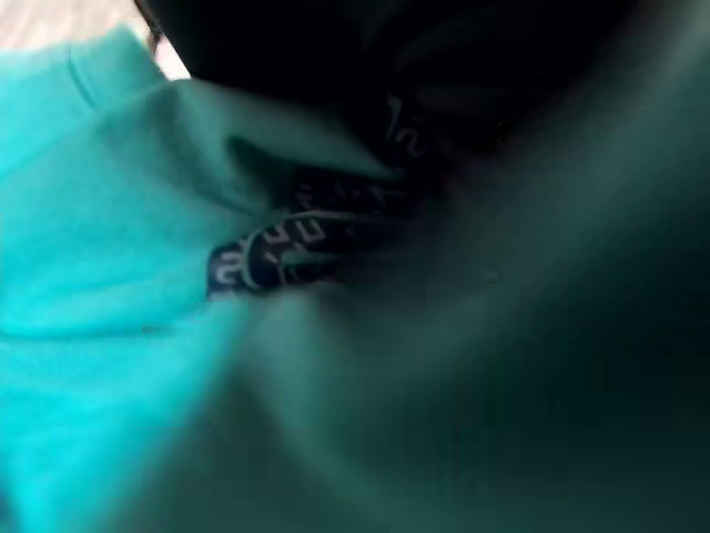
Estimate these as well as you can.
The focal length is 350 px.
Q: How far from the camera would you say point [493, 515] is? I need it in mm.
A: 61 millimetres
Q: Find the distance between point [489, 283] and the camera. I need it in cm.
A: 8 centimetres
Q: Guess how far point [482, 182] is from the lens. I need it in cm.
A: 11 centimetres
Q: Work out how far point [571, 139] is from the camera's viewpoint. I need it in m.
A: 0.08 metres
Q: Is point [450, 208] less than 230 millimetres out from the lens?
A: yes
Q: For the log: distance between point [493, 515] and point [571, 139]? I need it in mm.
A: 83 millimetres
